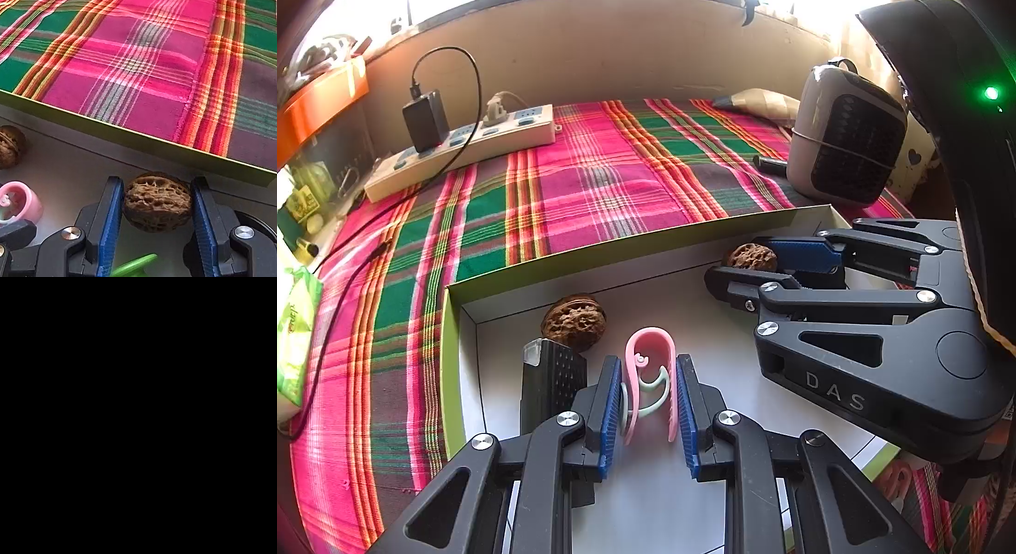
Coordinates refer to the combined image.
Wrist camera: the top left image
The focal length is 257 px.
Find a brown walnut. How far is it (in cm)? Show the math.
Location: (158, 202)
Edges: (124, 201), (191, 204)
Span in the image = √((191 − 124)² + (204 − 201)²) = 67 px
Physical span ≈ 2.9 cm
Distance = focal length × physical span ÷ span in the image = 257 × 2.9 ÷ 67 = 11.1 cm
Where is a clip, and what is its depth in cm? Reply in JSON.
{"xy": [18, 203], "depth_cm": 11.4}
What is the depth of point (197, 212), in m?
0.10
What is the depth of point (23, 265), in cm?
6.4
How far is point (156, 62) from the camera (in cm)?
19.1
